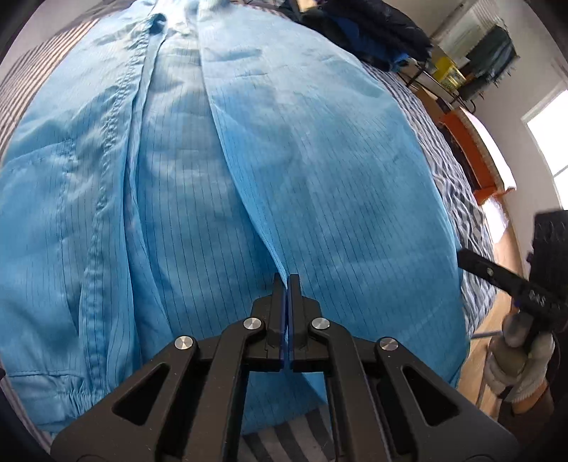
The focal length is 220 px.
Input: Can you measure pixel [129, 258] to pixel [283, 138]?
1) 261 mm
2) 131 mm
3) 185 mm
4) 369 mm
Output: 2) 131 mm
Input: how far is it pixel [245, 130] to pixel [352, 73]
1) 114 mm
2) 63 mm
3) 35 mm
4) 206 mm
Output: 4) 206 mm
Input: How far does the camera sit from pixel [129, 258]?
1) 91 mm
2) 131 mm
3) 189 mm
Output: 1) 91 mm
Input: Tell me the distance from the camera to pixel [245, 130].
1) 76 mm
2) 150 mm
3) 294 mm
4) 578 mm
Output: 2) 150 mm
Input: Pixel [352, 73] is how far from the camera?
1) 363 mm
2) 829 mm
3) 548 mm
4) 240 mm
Output: 4) 240 mm
Input: Estimate how far pixel [145, 106] lies from pixel [119, 281] in the physical scene.
1) 59 mm
2) 27 mm
3) 130 mm
4) 12 mm
Output: 3) 130 mm
